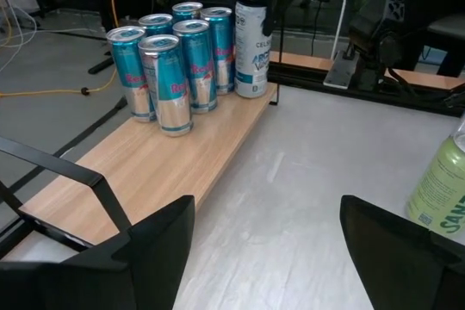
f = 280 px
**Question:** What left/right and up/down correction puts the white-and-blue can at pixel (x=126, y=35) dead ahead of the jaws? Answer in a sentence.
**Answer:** Shift it 6.4 inches to the left and 3.2 inches up.

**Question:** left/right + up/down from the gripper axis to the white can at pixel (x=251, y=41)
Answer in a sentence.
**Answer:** To center the white can at pixel (x=251, y=41) on the tool axis, the gripper moves 0.2 inches to the right and 3.0 inches up.

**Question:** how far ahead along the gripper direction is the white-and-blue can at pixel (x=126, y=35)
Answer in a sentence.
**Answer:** That'd be 11.9 inches.

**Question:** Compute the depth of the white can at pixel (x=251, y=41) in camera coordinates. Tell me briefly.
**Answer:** Approximately 16.6 inches.

